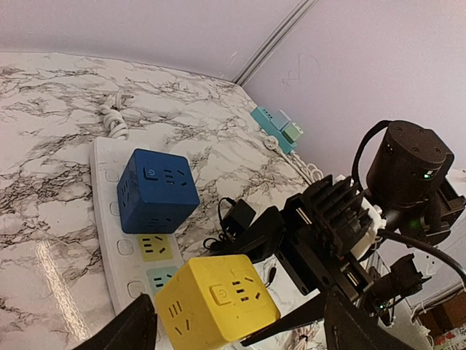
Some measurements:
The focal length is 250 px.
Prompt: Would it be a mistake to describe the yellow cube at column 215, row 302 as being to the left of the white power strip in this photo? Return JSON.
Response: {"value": "yes"}

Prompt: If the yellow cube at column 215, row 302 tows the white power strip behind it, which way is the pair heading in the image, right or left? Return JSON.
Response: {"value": "right"}

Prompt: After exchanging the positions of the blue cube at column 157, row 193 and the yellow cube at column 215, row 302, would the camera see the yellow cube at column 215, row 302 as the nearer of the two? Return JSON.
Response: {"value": "no"}

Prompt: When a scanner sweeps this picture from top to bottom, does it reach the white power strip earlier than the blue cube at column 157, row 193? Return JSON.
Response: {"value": "no"}

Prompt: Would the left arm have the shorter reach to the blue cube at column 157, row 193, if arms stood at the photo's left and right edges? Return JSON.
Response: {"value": "yes"}

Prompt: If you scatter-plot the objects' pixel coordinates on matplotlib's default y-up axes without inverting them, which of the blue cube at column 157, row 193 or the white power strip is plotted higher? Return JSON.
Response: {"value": "the white power strip"}

